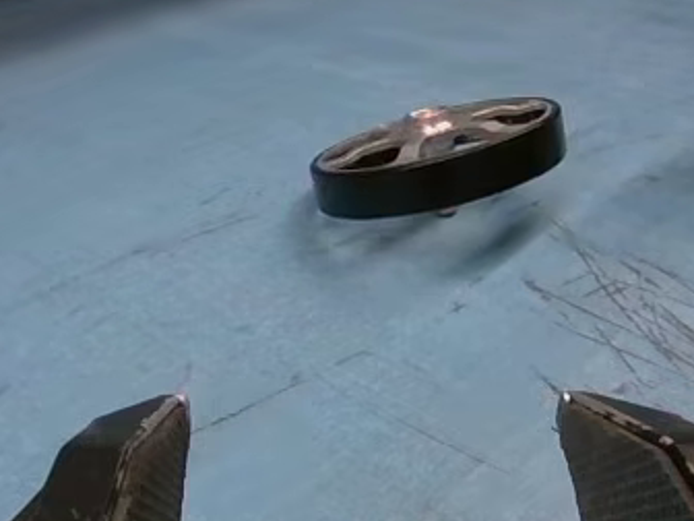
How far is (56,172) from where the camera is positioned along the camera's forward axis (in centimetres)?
33.1

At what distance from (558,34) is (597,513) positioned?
15.74 inches

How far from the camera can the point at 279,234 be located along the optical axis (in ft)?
0.912

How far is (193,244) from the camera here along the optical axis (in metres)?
0.275

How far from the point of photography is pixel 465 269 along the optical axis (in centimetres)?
25.2

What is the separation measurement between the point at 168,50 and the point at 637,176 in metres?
0.281

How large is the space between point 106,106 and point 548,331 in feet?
0.855

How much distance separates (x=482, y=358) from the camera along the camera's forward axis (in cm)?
21.4

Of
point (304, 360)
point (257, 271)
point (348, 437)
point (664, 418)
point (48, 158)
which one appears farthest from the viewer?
point (48, 158)

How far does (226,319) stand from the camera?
23.5 centimetres

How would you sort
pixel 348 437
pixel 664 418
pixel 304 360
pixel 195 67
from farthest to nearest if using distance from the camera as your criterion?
1. pixel 195 67
2. pixel 304 360
3. pixel 348 437
4. pixel 664 418

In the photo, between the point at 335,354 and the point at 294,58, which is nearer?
the point at 335,354

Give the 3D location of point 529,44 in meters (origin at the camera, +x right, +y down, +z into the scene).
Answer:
(0.097, -0.113, 0.451)

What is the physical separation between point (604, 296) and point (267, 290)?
98mm

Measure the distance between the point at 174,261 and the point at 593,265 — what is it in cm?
13.2

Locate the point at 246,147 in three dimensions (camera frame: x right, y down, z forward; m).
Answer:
(-0.042, -0.046, 0.344)

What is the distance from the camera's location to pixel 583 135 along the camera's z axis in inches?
13.34

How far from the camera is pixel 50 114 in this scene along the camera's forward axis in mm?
391

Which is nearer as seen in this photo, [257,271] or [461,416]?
[461,416]

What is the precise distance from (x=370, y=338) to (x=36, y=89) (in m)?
0.280

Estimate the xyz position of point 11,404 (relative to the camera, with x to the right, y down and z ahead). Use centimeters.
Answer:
(-8.7, 3.7, 20.5)

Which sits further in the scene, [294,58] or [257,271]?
[294,58]

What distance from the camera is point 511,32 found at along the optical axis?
472 mm
